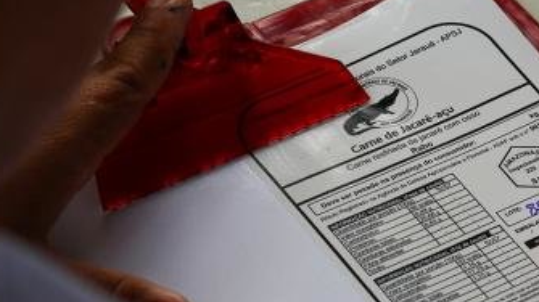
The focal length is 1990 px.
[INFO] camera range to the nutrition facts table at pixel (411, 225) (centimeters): 77.7
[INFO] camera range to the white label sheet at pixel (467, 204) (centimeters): 78.5
